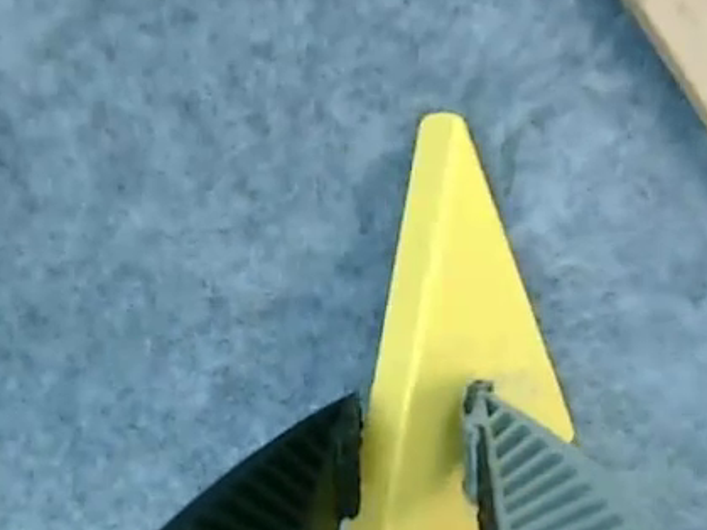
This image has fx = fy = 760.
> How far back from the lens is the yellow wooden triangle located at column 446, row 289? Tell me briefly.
That's 0.122 metres.
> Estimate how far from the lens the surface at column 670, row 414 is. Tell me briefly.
0.143 metres or so.
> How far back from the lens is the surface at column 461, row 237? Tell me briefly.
I'd say 0.122 metres.
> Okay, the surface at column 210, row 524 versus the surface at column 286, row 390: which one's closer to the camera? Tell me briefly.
Should be the surface at column 210, row 524.
